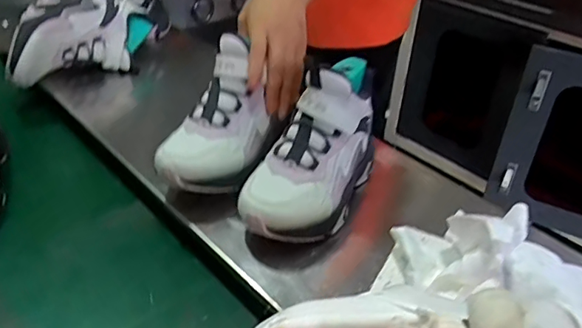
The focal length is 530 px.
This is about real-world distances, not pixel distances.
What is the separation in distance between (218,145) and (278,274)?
6.06 inches

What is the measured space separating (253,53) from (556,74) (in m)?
1.039

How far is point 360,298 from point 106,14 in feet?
2.327

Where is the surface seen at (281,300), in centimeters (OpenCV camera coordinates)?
(-0.9, 12.1, 47.0)

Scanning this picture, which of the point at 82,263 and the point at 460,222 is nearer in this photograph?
the point at 460,222

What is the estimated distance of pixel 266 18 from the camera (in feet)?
1.915

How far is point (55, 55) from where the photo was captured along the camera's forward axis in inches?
29.96

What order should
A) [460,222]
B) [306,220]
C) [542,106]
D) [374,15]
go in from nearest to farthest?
[460,222]
[306,220]
[374,15]
[542,106]

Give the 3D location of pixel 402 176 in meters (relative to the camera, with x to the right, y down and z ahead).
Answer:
(0.137, 0.016, 0.652)

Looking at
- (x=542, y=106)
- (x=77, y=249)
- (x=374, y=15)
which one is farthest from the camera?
(x=542, y=106)

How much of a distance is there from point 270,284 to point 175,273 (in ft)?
0.383

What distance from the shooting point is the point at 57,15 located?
751 millimetres

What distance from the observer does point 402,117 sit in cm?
191.2

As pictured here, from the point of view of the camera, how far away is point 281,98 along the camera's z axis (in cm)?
61.3

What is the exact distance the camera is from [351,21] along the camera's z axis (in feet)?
3.381

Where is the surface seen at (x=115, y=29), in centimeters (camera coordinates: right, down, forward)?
(-26.5, -20.3, 79.9)

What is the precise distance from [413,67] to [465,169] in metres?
0.387

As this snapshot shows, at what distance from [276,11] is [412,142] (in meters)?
1.426

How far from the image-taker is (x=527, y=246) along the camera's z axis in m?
0.498

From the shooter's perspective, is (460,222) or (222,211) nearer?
(460,222)

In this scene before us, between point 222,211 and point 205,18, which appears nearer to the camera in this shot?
point 222,211

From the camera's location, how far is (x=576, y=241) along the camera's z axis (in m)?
1.575

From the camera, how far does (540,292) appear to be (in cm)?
47.4
